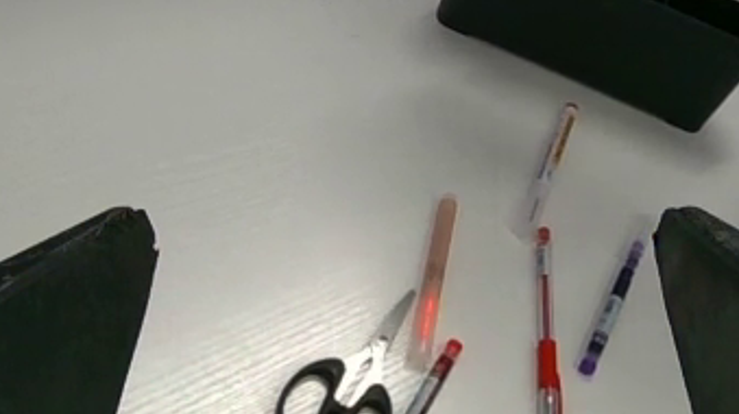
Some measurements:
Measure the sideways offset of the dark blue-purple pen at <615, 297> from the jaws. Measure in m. 0.119m right
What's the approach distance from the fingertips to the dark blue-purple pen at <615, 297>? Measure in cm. 17.2cm
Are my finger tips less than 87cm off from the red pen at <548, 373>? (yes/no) yes
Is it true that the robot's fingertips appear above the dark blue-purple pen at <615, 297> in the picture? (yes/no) yes
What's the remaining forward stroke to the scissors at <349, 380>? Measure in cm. 9.8cm
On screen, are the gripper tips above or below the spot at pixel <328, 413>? above
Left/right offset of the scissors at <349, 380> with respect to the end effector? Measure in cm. 3.9cm left
